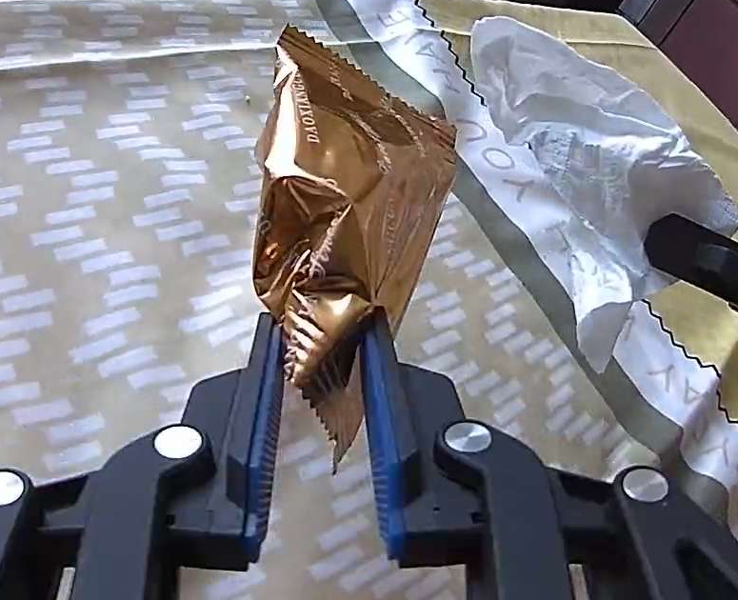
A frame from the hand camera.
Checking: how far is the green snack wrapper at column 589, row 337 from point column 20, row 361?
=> I can't answer that: there isn't a green snack wrapper in the photo.
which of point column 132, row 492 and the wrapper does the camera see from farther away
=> Looks like the wrapper.
